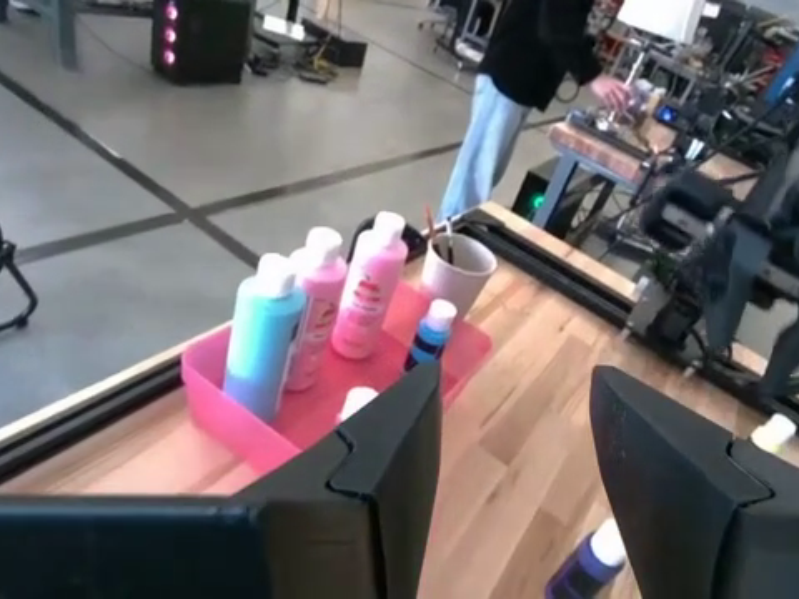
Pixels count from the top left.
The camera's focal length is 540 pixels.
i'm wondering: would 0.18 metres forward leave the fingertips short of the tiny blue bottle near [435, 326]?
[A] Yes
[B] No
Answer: A
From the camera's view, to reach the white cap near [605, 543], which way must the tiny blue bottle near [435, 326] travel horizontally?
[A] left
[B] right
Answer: B
